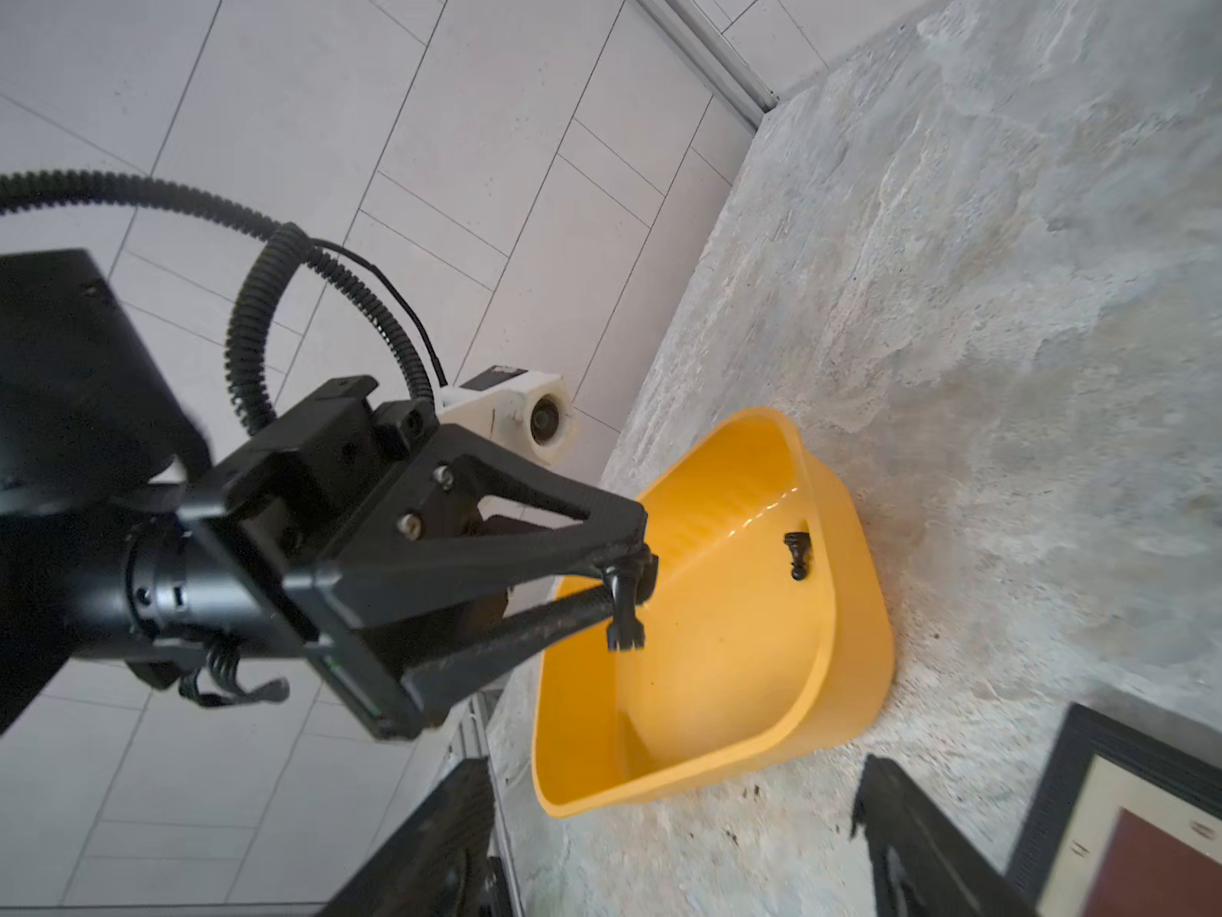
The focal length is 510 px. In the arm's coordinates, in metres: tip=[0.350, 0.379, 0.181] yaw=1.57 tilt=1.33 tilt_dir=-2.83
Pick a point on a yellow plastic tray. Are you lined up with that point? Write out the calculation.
Yellow plastic tray: pixel (757, 679)
Where the gripper would land if it went straight down: (1021, 859)
Error right in the picture ≈ -0.107 m
Error up in the picture ≈ 0.091 m
Picture right, in the arm's axes = (cos(yaw), sin(yaw)) = (cos(1.57), sin(1.57)) = (0.001, 1.000)
Picture up, in the arm's axes = (-sin(yaw), cos(yaw)) = (-1.000, 0.001)
Move = error right × picture right + error up × picture up = -0.107 × (0.001, 1.000) + 0.091 × (-1.000, 0.001) = (-0.091, -0.107) m
Target = tip + move = (0.350, 0.379) + (-0.091, -0.107) = (0.259, 0.272) m
Length of the move = √((-0.091)² + (-0.107)²) = 0.140 m
Lined up (within 0.02 m)? 0.140 ≥ 0.02, so no
